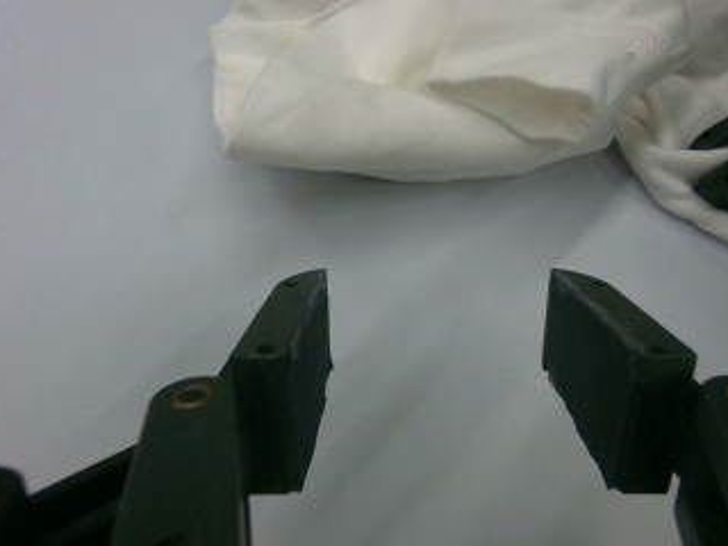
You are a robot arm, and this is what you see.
Looking at this photo, what's the depth of the cloth seen at (x=428, y=92)?
I'd say 146 mm.

Looking at this photo, what's the depth of the point at (x=585, y=283)?
I'd say 92 mm.

Looking at this photo, what's the depth of the point at (x=565, y=506)?
I'd say 132 mm.

Looking at this photo, what's the depth of the point at (x=497, y=365)?
I'd say 152 mm.

Looking at this photo, what's the depth of the point at (x=426, y=406)?
I'd say 147 mm.

Looking at this photo, what's the depth of the point at (x=654, y=440)?
I'd say 70 mm.

what is distance of the point at (x=117, y=73) to the camera
Its depth is about 219 mm.

